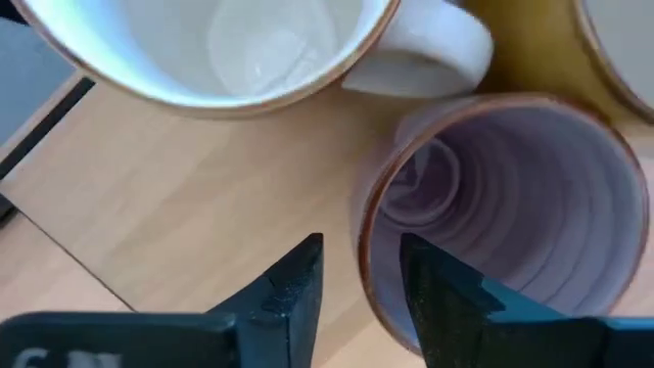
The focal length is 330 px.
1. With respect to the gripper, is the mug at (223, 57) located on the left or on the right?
left
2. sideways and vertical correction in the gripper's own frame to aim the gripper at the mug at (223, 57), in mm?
left 70 mm and up 60 mm
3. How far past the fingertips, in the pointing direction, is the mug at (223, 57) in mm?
99 mm
